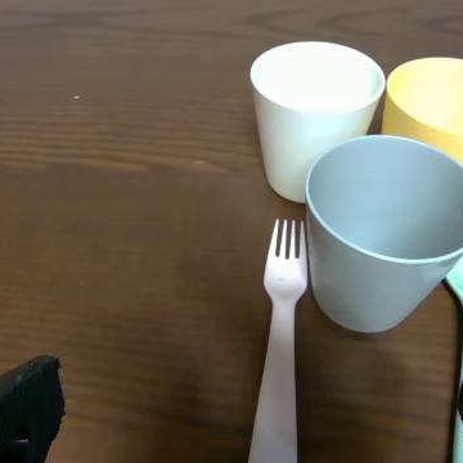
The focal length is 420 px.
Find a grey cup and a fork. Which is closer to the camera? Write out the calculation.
Grey cup: at (396, 198), depth ≈ 21.9 cm
Fork: at (270, 439), depth ≈ 19.1 cm
Depths: 19.1 < 21.9
Closer: fork
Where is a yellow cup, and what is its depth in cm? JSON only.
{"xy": [459, 107], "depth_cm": 25.8}
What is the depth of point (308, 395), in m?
0.208
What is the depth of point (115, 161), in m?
0.320
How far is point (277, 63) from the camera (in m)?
0.263
